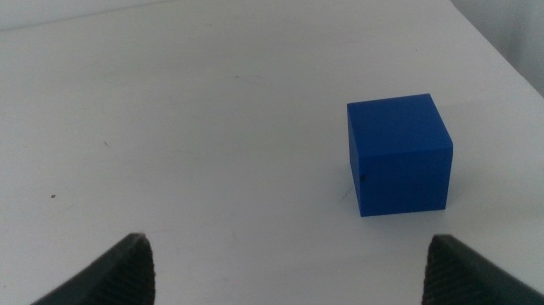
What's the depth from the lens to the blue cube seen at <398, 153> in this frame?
roughly 0.245 m
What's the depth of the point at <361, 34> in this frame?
roughly 0.458 m
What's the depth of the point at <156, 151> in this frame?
roughly 0.357 m
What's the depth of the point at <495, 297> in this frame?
roughly 0.086 m
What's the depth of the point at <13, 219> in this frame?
roughly 0.323 m
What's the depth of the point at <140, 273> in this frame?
roughly 0.107 m
